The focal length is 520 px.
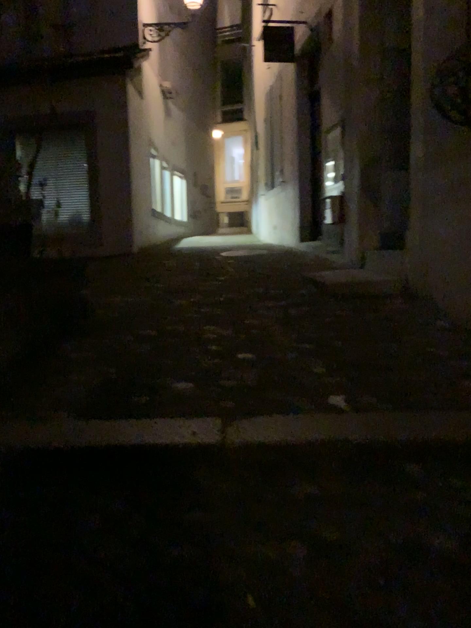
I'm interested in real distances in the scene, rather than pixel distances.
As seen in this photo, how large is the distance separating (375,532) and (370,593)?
244 millimetres

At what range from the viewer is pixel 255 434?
6.92 ft

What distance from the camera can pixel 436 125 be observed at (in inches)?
145

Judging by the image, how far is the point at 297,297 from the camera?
4.31m

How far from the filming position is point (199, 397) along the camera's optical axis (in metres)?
2.45

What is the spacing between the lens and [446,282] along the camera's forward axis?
3.63 m

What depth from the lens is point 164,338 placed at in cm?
328

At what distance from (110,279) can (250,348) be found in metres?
2.19

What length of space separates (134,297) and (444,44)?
2932 mm

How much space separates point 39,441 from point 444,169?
3100 mm

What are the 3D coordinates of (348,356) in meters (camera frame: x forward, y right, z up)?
(3.00, 0.65, -0.28)

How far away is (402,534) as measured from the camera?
1.64 meters

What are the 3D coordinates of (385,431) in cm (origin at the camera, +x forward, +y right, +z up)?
(214, 62, -51)

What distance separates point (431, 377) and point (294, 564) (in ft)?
4.88

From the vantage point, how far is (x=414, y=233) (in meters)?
4.14

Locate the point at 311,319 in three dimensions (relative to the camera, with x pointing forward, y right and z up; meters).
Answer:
(3.69, 0.55, -0.08)

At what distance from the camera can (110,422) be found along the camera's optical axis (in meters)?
2.20
